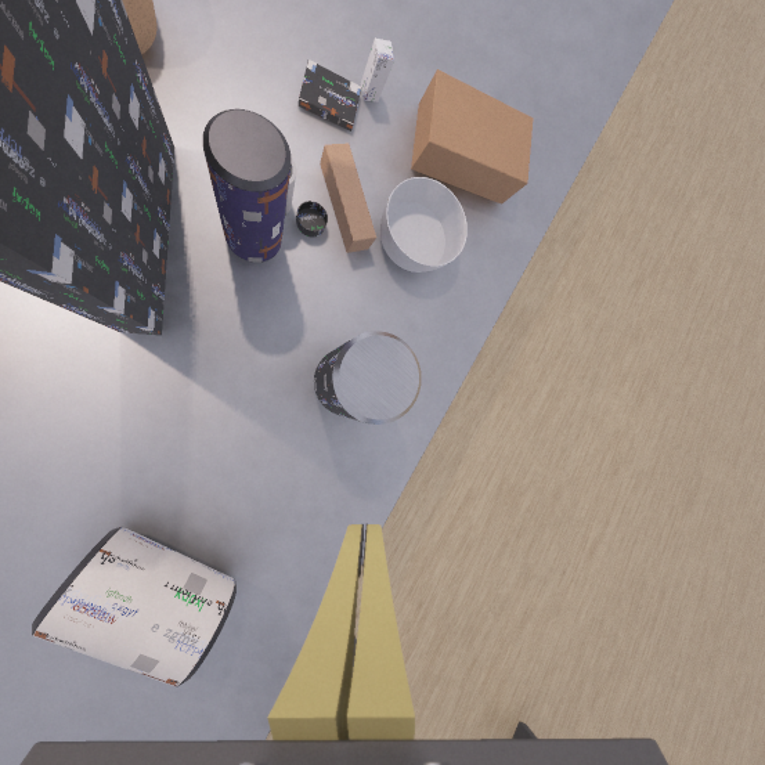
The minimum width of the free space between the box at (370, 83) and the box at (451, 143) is 50mm.
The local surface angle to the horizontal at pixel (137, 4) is 87°.
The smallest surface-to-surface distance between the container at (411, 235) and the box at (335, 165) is 13mm.
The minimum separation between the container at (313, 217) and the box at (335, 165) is 13mm.
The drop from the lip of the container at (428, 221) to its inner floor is 37mm.
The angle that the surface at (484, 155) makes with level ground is 1°.
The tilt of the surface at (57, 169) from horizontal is 90°.
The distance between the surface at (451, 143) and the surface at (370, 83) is 109mm.
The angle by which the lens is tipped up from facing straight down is 20°.
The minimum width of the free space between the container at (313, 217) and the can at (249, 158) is 19mm.
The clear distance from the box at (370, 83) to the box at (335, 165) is 83mm.
